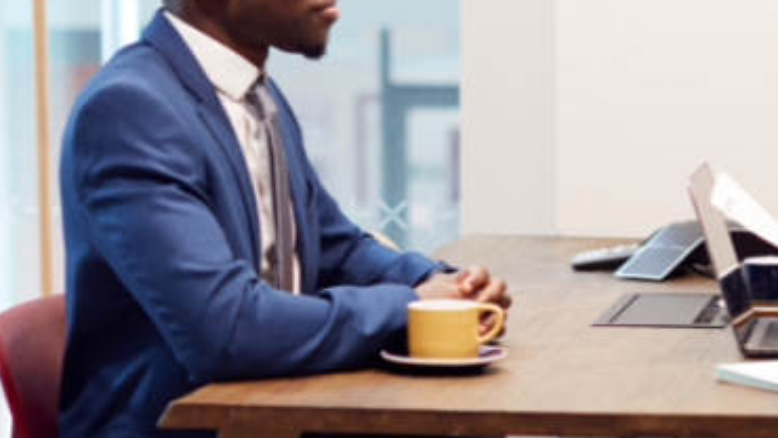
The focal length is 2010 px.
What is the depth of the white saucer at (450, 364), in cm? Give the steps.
Endpoints: (381, 360), (506, 354)
Physical span ≈ 12.6 cm
Span in pixels = √((506 - 381)² + (360 - 354)²) = 125 px
Distance = focal length × physical span / span in pixels = 2010 × 12.6 / 125 = 202.6 cm
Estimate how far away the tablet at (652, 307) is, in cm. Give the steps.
Endpoints: (592, 321), (727, 324)
Physical span ≈ 16.7 cm
Span in pixels = √((727 - 592)² + (324 - 321)²) = 135 px
Distance = focal length × physical span / span in pixels = 2010 × 16.7 / 135 = 248.6 cm
